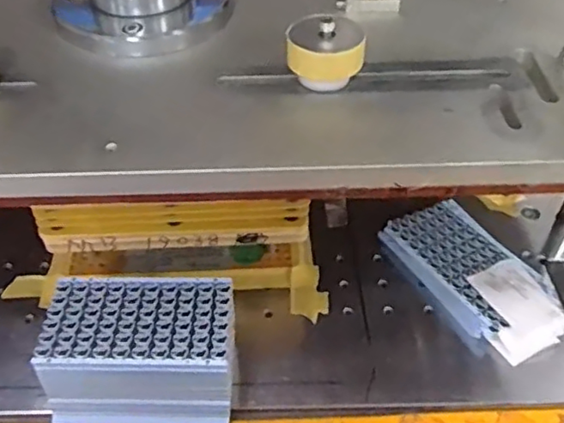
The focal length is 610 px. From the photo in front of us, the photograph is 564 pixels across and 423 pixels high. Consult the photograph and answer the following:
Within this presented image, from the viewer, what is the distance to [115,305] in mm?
383

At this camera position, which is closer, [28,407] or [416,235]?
[28,407]

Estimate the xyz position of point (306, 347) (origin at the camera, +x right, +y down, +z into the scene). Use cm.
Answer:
(1.7, 9.8, 44.0)

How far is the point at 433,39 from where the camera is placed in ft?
1.433

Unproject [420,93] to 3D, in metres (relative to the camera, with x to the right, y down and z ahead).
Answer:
(0.088, -0.076, 0.392)

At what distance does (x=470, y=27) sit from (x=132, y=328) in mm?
316

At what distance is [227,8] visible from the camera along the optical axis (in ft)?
1.507

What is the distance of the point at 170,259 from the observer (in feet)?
1.589

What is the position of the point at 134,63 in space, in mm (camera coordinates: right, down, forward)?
(-105, -105, 424)

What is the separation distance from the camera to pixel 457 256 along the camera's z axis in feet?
1.583

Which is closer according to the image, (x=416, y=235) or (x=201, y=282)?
(x=201, y=282)

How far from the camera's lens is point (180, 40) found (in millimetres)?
438

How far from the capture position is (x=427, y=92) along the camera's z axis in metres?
0.392

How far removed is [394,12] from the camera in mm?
459

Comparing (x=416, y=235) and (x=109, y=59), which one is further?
(x=416, y=235)

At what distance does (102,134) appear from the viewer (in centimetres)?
35.9

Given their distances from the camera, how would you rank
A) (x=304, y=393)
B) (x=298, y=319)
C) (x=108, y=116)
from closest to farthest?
(x=108, y=116)
(x=304, y=393)
(x=298, y=319)

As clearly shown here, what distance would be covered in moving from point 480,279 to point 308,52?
21.6cm

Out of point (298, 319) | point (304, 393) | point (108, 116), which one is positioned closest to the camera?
point (108, 116)

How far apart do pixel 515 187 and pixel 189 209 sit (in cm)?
21.5

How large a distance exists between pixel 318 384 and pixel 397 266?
0.405 ft

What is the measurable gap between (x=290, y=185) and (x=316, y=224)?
0.173 metres

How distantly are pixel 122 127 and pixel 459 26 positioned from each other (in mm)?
254
